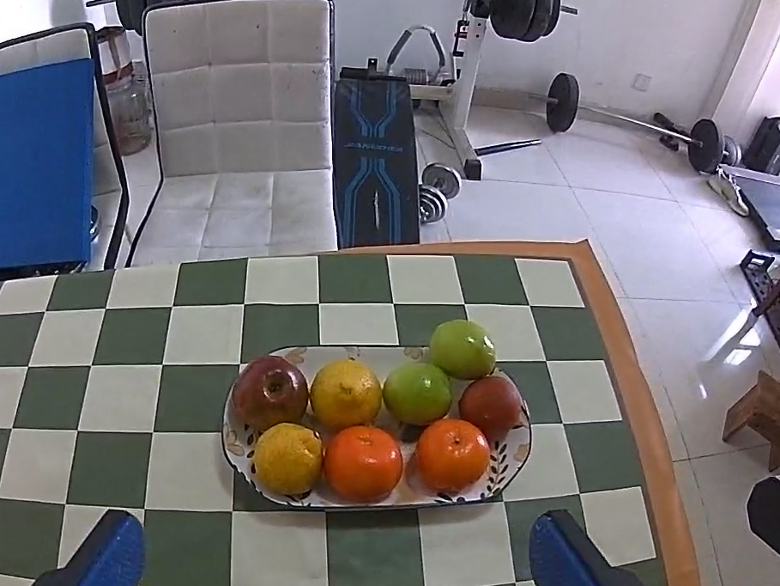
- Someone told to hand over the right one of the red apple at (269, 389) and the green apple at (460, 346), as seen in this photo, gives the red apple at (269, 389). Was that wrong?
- yes
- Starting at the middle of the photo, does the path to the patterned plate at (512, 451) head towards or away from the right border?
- towards
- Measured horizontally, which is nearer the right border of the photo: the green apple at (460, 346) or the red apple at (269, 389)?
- the green apple
